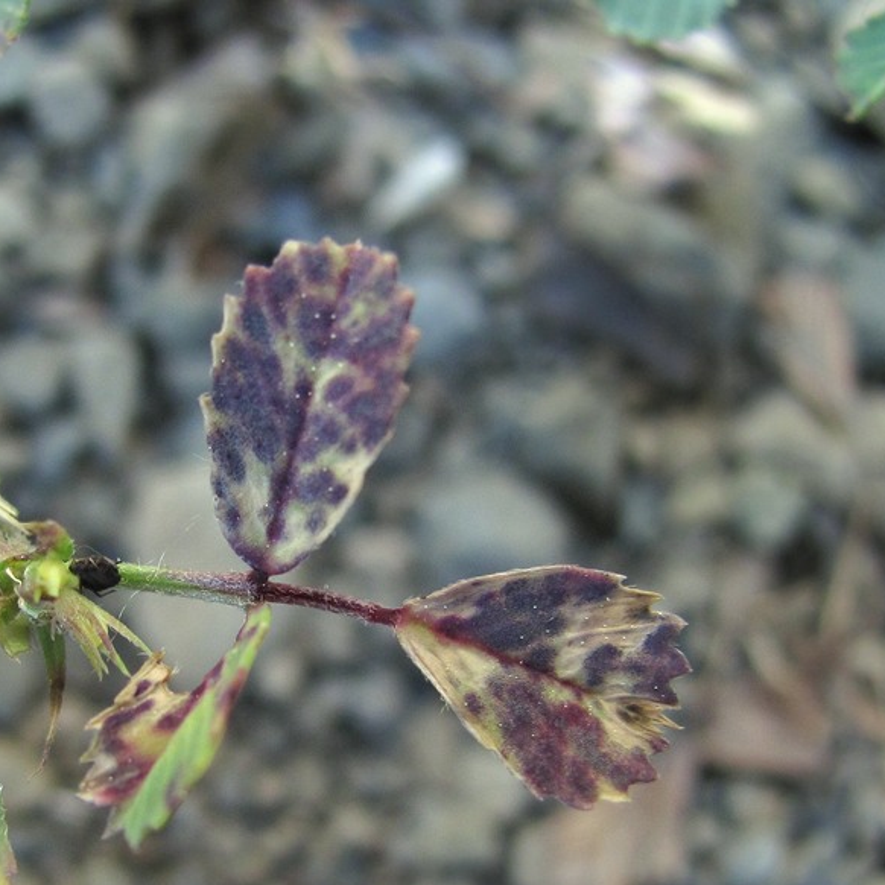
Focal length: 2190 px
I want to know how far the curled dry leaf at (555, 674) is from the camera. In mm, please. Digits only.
108
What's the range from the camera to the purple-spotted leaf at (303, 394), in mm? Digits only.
107
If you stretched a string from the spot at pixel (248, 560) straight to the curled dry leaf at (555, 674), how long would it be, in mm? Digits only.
16
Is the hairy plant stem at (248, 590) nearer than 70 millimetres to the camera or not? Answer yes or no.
no
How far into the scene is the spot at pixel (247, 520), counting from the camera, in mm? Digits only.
107
